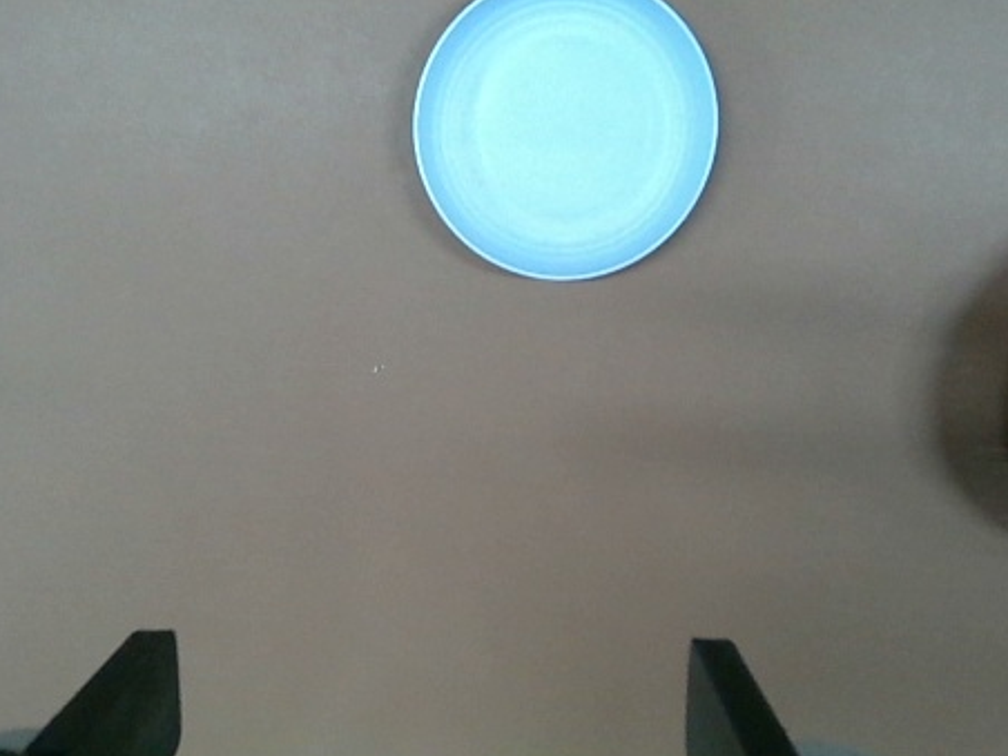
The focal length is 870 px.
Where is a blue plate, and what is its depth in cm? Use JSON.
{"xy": [567, 101], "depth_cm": 57.9}
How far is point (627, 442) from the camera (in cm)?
63.5
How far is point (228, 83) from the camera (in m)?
0.590
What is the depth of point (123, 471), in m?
0.654
